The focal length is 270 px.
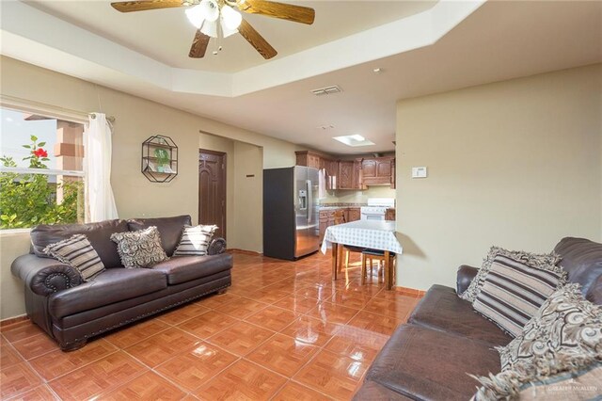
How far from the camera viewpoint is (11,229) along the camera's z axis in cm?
254

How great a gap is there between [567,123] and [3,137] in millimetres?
5279

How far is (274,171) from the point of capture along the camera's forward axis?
5.09 meters

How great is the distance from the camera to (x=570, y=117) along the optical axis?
2.56m

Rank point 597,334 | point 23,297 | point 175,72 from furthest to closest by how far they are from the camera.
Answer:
point 175,72 > point 23,297 > point 597,334

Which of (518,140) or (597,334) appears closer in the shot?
(597,334)

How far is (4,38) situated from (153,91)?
1.23 m

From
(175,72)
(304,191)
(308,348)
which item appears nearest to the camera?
(308,348)

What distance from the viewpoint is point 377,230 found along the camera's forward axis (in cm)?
345

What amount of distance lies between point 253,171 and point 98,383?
4153 millimetres

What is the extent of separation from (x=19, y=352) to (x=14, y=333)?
425mm

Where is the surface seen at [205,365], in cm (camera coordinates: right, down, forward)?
(-66, 114, 187)

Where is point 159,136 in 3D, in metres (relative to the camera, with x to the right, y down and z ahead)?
(-1.91, -0.87, 3.63)

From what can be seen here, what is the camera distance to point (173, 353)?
6.61ft

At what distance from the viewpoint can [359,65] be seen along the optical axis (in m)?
2.50

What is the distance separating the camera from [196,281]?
2906 millimetres

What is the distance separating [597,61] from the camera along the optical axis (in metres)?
2.43

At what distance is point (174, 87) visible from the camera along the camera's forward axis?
3.17m

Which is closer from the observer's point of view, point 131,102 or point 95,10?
point 95,10

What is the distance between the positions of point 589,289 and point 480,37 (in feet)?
5.99

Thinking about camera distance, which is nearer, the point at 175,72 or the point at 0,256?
the point at 0,256

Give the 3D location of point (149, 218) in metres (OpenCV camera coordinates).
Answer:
(-1.86, 0.22, 3.30)

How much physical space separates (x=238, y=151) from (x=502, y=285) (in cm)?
499
